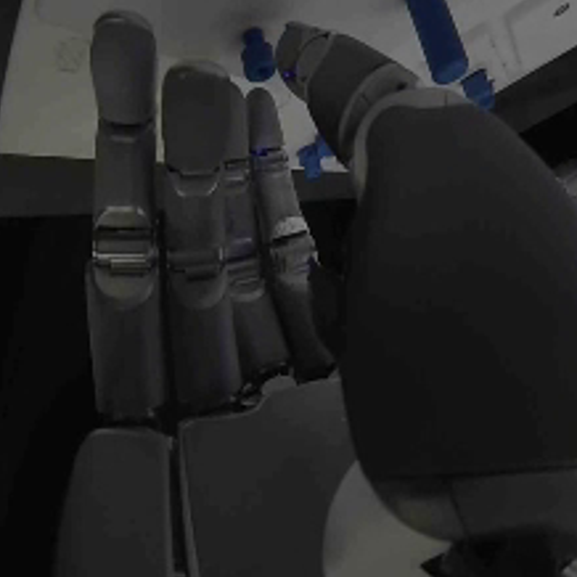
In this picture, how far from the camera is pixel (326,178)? 0.431 m.
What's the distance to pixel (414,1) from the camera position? That's 0.113 m.
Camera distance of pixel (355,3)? I'd say 0.119 m.
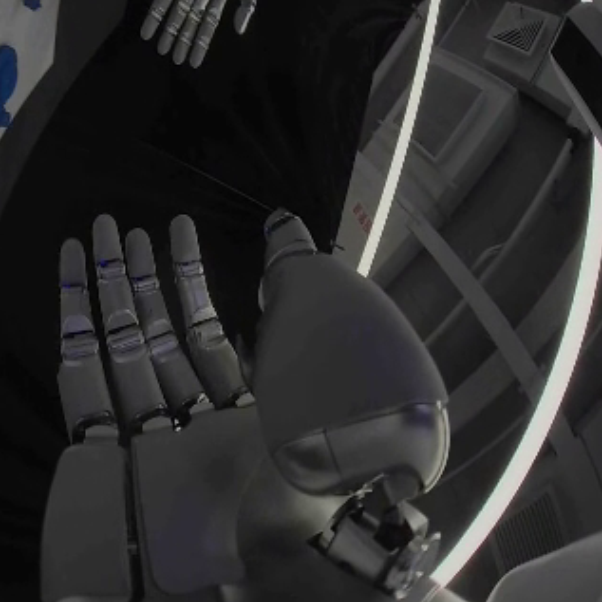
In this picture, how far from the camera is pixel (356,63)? 1.057 m.
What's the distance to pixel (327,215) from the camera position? That's 1.301 m.
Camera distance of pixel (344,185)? I'd say 1.327 m.
